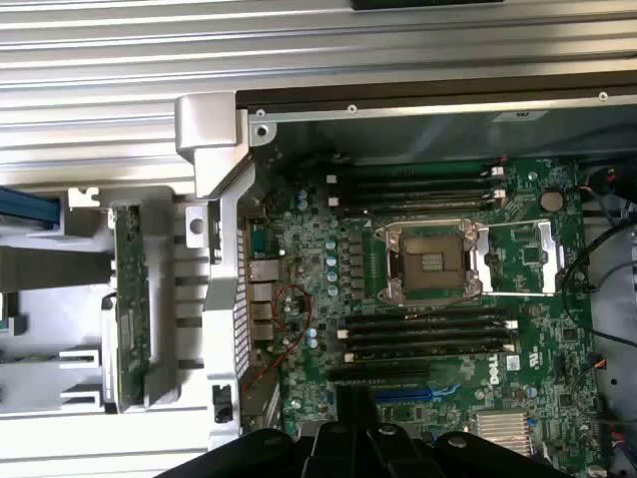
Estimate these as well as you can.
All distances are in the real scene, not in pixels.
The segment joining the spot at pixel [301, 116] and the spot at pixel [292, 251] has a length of 16.5 centimetres.
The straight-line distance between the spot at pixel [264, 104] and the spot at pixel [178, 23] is 25.8 centimetres.
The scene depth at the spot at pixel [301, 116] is 21.5 centimetres.
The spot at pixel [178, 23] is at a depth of 39.7 centimetres.
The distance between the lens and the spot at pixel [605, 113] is 23.6 centimetres.
